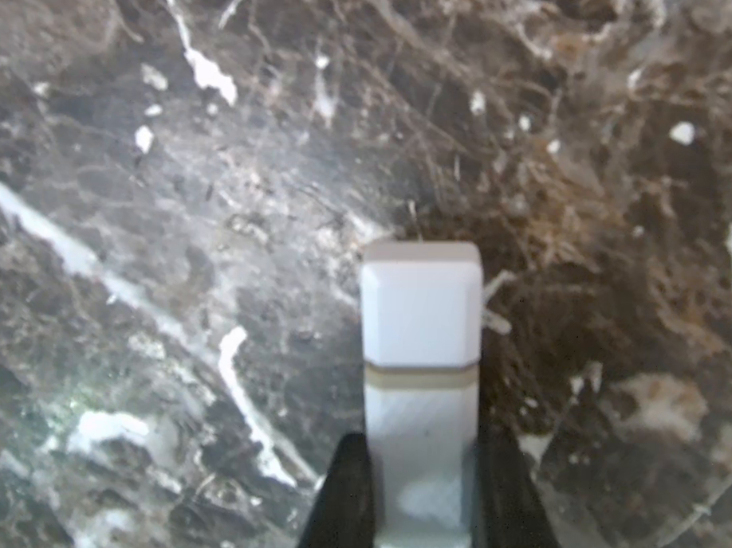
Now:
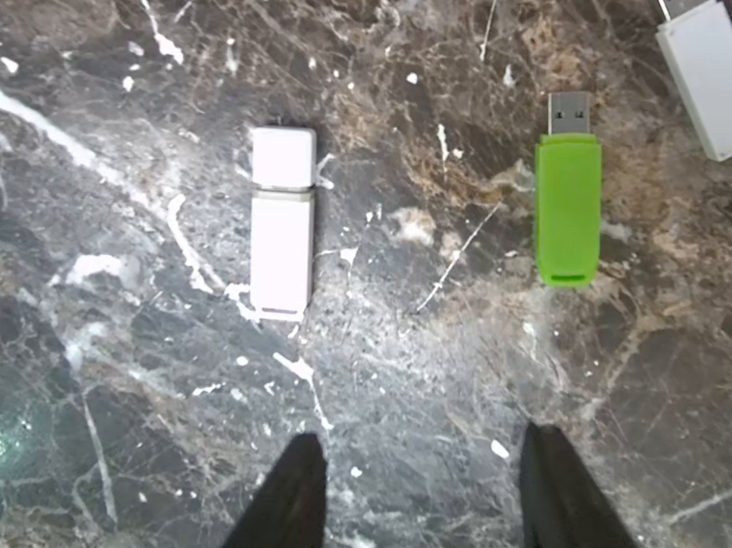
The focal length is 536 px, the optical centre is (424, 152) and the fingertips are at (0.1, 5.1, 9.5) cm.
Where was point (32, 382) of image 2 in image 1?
out of view
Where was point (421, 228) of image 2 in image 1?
[678, 411]
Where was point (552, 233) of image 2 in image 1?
out of view
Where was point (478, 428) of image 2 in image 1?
out of view
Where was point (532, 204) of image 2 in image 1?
out of view
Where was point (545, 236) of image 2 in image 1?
out of view
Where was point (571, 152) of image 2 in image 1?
out of view
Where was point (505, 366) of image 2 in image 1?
out of view
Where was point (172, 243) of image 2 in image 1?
[228, 404]
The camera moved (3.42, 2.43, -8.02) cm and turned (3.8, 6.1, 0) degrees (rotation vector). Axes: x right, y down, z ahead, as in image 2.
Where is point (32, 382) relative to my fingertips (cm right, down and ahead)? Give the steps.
Same point in image 1: out of view, so can't triangulate
Depth by eye ≈ 18.5 cm
Right of the camera ≈ -13.6 cm
Down from the camera ≈ 7.4 cm
Offset = (right, down, depth) - fingertips = (-13.6, 7.4, 18.5) - (0.1, 5.1, 9.5) = (-13.7, 2.3, 9.0) cm
Between the fingers? no
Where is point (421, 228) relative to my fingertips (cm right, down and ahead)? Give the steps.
Same point in image 1: (678, 411)
Lens distortion: small
Corrected for the turn = (678, 411) rotated by (-3.8, -6.1, 0) degrees = (619, 444)
Shift in y = 444 - 228 = 216 px
Pixels from centre = 444 - 152 = 292 px
Depth = (focal length · move down - pixels from centre · move ahead) / shift = (536 · 2.43 - 292 · (-8.02)) / 216 = (1302.48 - (-2341.84)) / 216 = 3644.32 / 216 = 16.9 cm
Right of the camera ≈ -0.1 cm
Down from the camera ≈ 2.2 cm
Offset = (right, down, depth) - fingertips = (-0.1, 2.2, 16.9) - (0.1, 5.1, 9.5) = (-0.2, -2.9, 7.4) cm
Between the fingers? no
